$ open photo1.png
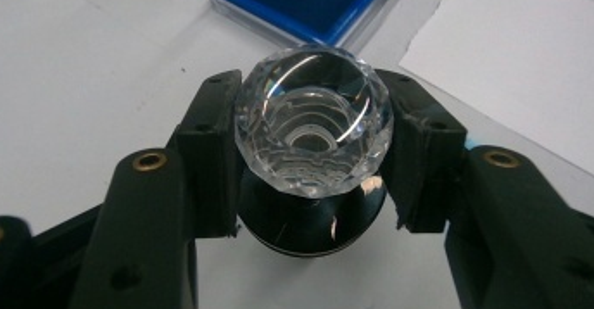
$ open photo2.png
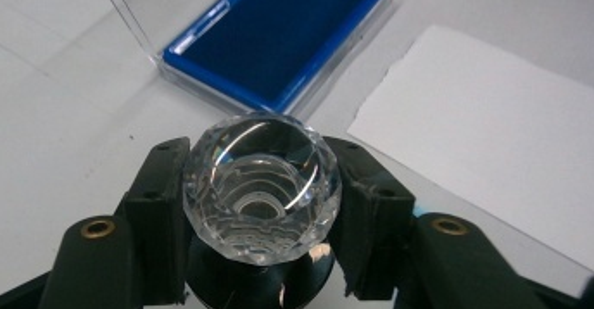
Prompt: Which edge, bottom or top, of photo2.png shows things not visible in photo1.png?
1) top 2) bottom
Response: 1)

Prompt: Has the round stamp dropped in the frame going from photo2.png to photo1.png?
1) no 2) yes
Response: 1)

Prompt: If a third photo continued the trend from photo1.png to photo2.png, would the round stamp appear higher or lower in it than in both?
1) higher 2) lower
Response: 2)

